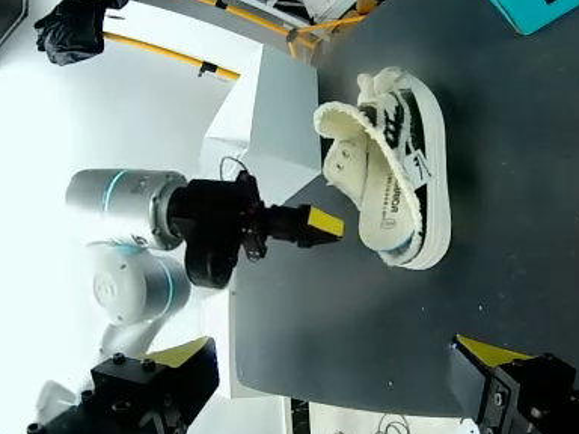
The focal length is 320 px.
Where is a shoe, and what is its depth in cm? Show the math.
Position in the image: (391, 107)
Edge pixels: (331, 182), (445, 161)
Span in pixels = √((445 - 331)² + (182 - 161)²) = 116 px
Physical span ≈ 12.8 cm
Distance = focal length × physical span / span in pixels = 320 × 12.8 / 116 = 35.3 cm
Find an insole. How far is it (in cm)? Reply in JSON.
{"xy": [388, 223], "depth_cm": 32.4}
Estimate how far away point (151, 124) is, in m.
1.513
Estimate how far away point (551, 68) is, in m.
0.240
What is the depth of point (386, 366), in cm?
35.2
